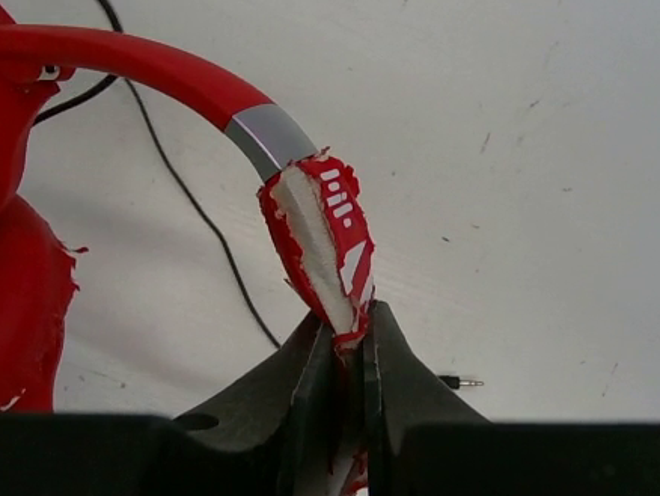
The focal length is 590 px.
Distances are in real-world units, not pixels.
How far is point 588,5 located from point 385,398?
39.9 cm

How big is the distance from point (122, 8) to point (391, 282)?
221 mm

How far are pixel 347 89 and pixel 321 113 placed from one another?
2.3cm

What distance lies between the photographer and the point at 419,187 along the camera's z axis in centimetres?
36.3

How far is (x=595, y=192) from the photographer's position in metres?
0.382

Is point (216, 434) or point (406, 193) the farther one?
point (406, 193)

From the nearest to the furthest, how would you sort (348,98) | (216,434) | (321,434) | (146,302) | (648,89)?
(216,434) < (321,434) < (146,302) < (348,98) < (648,89)

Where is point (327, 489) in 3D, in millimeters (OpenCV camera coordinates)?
(0, 49, 120)

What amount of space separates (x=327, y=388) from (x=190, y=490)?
0.218 ft

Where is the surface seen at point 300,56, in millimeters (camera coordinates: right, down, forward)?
(-17, -116, 359)

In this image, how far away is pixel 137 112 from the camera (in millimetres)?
341

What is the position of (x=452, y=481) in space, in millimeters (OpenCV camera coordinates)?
(7, 14, 35)

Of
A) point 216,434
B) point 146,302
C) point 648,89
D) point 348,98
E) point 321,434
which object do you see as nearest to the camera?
point 216,434

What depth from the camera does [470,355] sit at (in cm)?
35.8

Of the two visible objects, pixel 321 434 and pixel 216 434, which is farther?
pixel 321 434

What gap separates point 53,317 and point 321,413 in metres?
0.123

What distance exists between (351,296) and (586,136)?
32.4cm

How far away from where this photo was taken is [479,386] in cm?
35.7

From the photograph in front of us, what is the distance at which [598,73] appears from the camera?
1.282ft

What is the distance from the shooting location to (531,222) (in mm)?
373

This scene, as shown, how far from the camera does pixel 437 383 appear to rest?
0.095 meters

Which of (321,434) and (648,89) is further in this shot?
(648,89)

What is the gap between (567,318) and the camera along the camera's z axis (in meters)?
0.371
